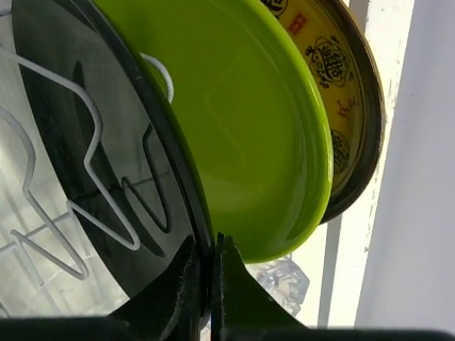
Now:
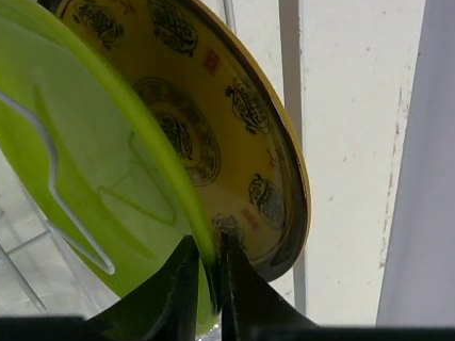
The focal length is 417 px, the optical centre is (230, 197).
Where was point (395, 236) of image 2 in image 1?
[378, 222]
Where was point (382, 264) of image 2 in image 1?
[366, 249]
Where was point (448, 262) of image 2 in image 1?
[426, 244]
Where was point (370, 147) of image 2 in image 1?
hidden
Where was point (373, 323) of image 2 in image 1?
[355, 308]
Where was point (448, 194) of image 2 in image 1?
[428, 180]
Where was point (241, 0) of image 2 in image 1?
out of view
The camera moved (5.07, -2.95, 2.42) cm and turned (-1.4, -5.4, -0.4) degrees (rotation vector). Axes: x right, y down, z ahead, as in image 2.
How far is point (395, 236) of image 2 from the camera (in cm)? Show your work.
Same point in image 1: (378, 222)
Lens distortion: small
Without the rotation = (378, 222) rotated by (1.4, 5.4, 0.4) degrees = (424, 214)
Disparity in x = 424 - 395 = 29 px
Pixels from centre = 424 - 230 = 194 px
Depth = (focal length * move right - pixels from centre * move ahead) / disparity = (417 * 5.07 - 194 * 2.42) / 29 = (2114.19 - 469.48) / 29 = 1644.71 / 29 = 56.7 cm
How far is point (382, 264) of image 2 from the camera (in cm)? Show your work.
Same point in image 1: (366, 249)
Lens distortion: small
Without the rotation = (366, 249) rotated by (1.4, 5.4, 0.4) degrees = (410, 241)
Disparity in x = 410 - 382 = 28 px
Pixels from centre = 410 - 230 = 180 px
Depth = (focal length * move right - pixels from centre * move ahead) / disparity = (417 * 5.07 - 180 * 2.42) / 28 = (2114.19 - 435.6) / 28 = 1678.59 / 28 = 59.9 cm
